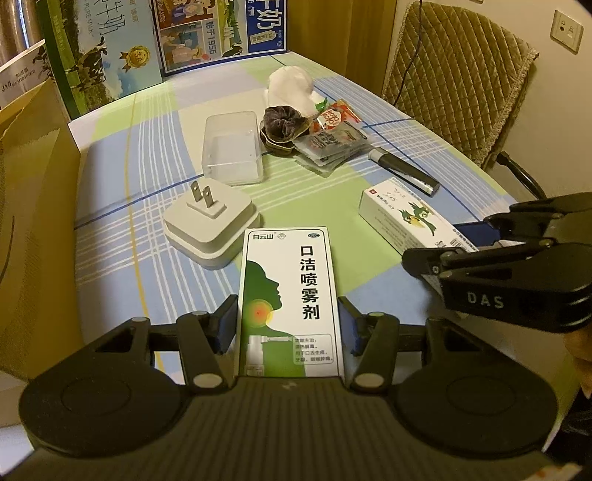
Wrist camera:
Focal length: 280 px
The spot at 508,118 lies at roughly 51 cm from the camera.
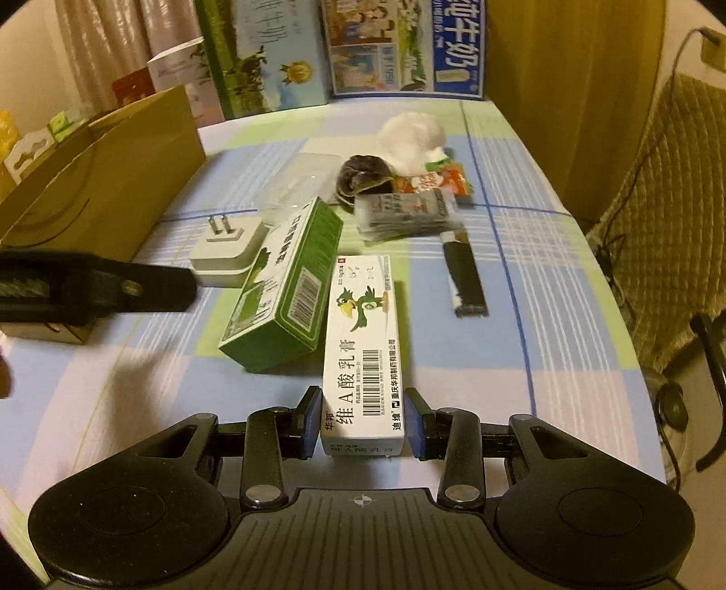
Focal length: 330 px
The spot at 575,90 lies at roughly 52 cm from the camera.
